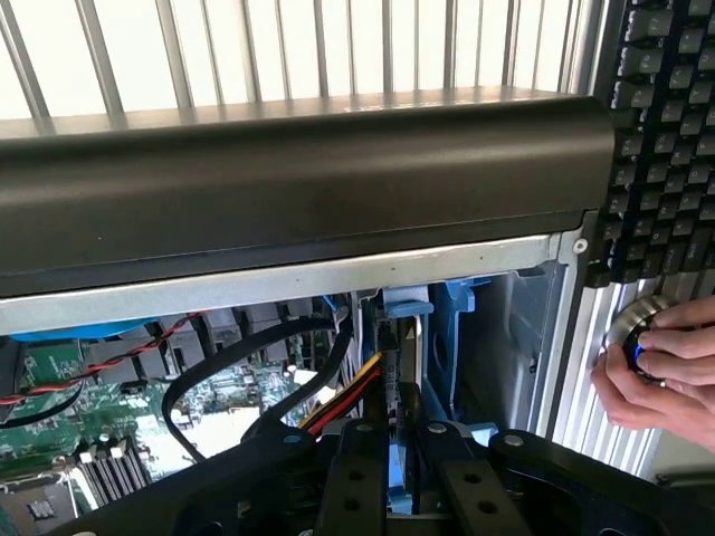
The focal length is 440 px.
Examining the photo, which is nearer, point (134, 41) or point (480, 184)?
point (480, 184)

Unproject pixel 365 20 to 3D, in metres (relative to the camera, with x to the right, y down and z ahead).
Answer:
(0.005, -0.148, 0.257)

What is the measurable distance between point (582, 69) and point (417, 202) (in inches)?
9.27

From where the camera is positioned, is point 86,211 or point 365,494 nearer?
point 365,494

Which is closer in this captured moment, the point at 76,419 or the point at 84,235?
the point at 84,235

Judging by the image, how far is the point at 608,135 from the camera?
0.419 ft

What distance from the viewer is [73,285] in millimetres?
117

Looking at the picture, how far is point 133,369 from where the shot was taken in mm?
218

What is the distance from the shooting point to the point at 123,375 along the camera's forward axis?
0.22 m

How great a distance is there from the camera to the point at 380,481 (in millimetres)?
83

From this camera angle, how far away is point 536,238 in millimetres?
137

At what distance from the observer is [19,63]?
9.25 inches

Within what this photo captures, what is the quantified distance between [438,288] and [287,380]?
174mm

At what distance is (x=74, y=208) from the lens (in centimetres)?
10.9

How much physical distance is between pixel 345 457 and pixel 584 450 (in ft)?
1.54

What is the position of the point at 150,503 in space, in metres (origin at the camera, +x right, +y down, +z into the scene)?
(-0.037, 0.041, 0.077)

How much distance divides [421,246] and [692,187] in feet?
0.92
